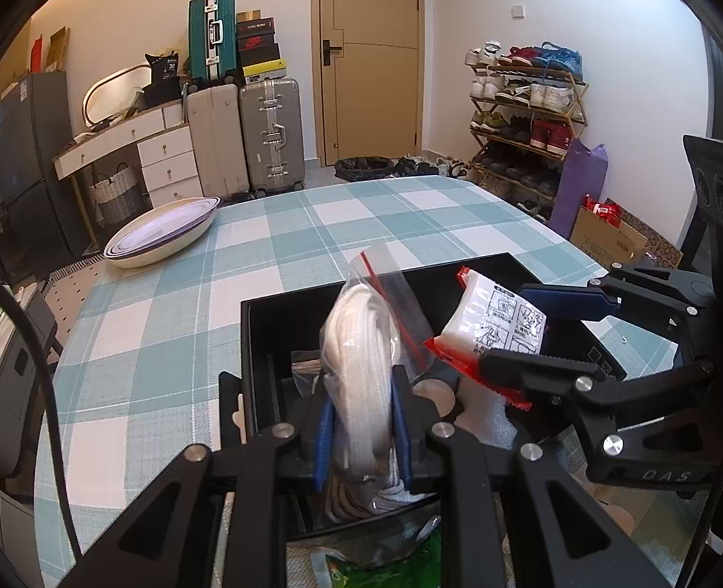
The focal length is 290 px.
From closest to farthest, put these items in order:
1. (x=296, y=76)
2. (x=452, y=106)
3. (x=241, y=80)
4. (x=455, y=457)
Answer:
(x=455, y=457), (x=241, y=80), (x=296, y=76), (x=452, y=106)

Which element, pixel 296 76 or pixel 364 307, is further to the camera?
pixel 296 76

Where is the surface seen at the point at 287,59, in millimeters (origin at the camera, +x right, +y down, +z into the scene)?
(-531, -1674, 1536)

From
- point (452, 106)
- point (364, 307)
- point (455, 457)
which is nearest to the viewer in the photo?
point (455, 457)

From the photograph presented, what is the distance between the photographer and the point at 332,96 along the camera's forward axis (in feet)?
6.044

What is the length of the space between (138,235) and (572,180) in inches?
58.10

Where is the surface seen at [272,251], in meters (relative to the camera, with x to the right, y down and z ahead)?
(-0.105, -0.051, 0.333)

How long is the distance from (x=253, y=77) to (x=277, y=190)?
2.461 feet

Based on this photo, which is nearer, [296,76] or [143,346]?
[143,346]

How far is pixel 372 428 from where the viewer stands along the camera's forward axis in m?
0.094

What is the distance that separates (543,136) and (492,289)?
1.436 meters

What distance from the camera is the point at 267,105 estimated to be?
1.328m

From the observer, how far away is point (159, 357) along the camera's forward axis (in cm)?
20.5

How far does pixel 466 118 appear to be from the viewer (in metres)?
1.773

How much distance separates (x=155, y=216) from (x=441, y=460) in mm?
539

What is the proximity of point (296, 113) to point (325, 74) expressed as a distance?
2.156ft

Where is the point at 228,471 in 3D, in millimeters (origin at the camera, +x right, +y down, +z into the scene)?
(-37, 49, 64)

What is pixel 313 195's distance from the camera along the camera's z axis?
47.3cm

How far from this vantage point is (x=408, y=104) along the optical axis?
6.796 ft

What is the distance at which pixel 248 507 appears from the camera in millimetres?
49

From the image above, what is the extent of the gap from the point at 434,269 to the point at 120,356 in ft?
0.928

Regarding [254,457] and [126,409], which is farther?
[126,409]

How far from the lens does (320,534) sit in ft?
0.213
